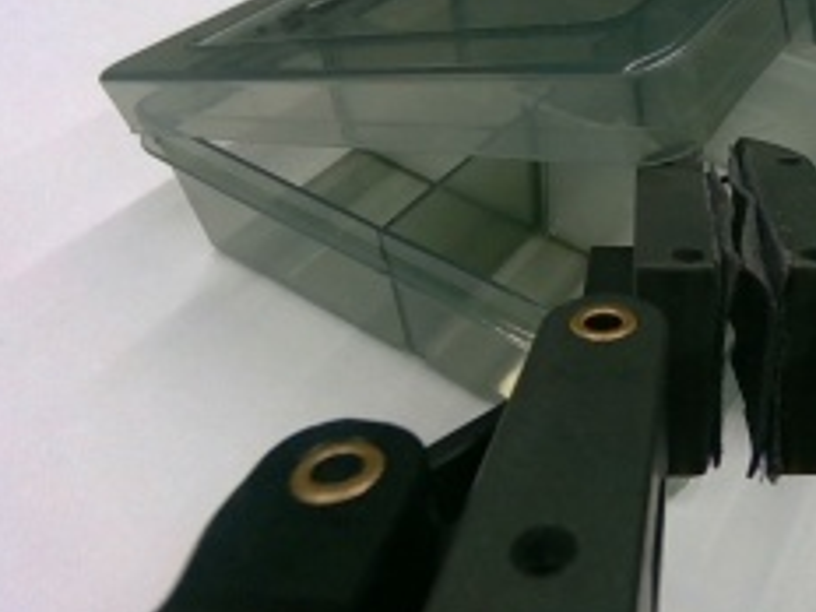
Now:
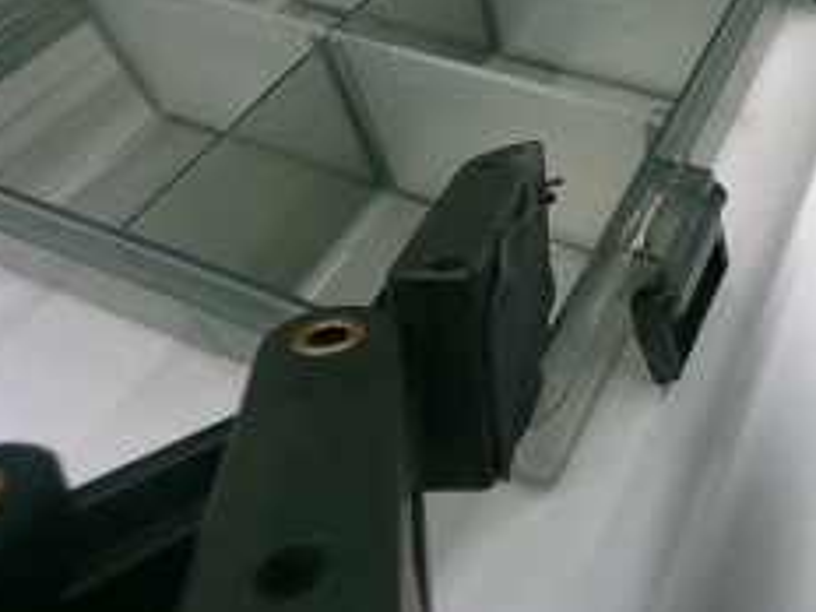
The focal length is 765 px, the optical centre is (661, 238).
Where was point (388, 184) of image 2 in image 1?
[542, 230]
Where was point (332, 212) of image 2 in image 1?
[498, 246]
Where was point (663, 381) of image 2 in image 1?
hidden
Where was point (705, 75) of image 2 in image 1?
out of view
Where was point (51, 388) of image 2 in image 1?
[253, 356]
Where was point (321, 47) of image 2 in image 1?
[529, 114]
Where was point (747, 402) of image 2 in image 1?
out of view
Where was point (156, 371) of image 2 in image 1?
[340, 355]
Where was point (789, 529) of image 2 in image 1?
out of view
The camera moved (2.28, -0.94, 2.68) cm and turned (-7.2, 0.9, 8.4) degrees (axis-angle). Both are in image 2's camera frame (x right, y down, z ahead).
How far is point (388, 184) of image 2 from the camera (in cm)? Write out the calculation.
In image 1: (542, 230)
Lens distortion: small
With the camera's turn undone = (542, 230) rotated by (7.2, -0.9, -8.4) degrees = (522, 152)
Shift in x = 522 - 388 = 134 px
Pixels from centre = 522 - 661 = -139 px
Depth = (focal length * move right - pixels from centre * move ahead) / shift = (765 * 2.28 - (-139) * 2.68) / 134 = (1744.2 - (-372.52)) / 134 = 2116.72 / 134 = 15.8 cm
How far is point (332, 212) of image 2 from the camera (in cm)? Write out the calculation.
In image 1: (498, 246)
Lens distortion: small
With the camera's turn undone = (498, 246) rotated by (7.2, -0.9, -8.4) degrees = (481, 175)
Shift in x = 481 - 332 = 149 px
Pixels from centre = 481 - 661 = -180 px
Depth = (focal length * move right - pixels from centre * move ahead) / shift = (765 * 2.28 - (-180) * 2.68) / 149 = (1744.2 - (-482.4)) / 149 = 2226.6 / 149 = 14.9 cm
